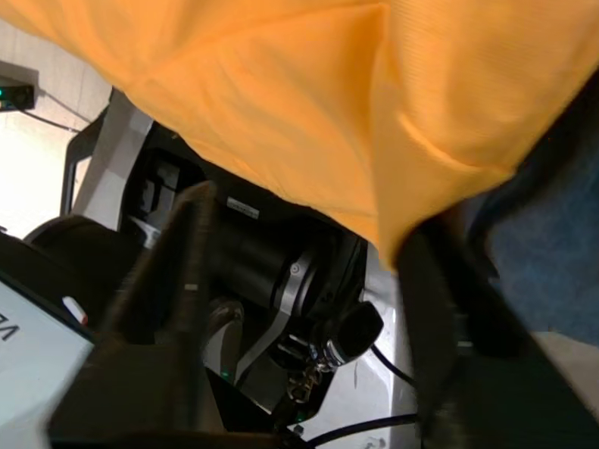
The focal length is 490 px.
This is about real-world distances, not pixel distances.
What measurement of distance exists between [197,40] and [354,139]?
6.1 centimetres

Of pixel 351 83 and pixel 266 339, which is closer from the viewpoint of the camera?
pixel 351 83

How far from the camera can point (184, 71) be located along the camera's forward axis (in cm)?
15.7

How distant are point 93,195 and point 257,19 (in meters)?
0.567

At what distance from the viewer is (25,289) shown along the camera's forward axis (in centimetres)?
28.4

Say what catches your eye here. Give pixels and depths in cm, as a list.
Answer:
- garment (266,59): 13.4 cm

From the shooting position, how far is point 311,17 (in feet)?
0.405

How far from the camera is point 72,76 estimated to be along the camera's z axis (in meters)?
0.912

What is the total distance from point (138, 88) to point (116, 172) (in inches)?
17.53

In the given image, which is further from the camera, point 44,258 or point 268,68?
point 44,258

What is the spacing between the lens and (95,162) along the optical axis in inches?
24.57

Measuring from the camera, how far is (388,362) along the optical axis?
0.471m

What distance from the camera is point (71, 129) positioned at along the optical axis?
3.084 feet

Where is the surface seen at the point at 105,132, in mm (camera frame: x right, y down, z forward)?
(-251, -119, 607)

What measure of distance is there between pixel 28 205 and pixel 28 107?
239 millimetres

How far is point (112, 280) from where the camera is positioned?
1.138ft

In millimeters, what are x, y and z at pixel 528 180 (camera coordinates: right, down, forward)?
(56, -11, 124)

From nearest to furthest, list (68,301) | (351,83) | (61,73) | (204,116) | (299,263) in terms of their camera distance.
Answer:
1. (351,83)
2. (204,116)
3. (68,301)
4. (299,263)
5. (61,73)
